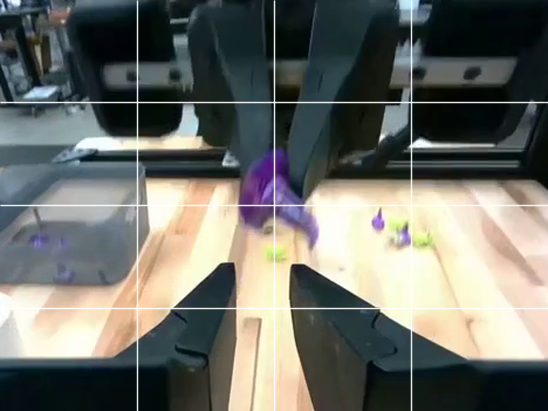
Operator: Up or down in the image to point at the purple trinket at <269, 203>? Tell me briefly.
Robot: Needs to go up.
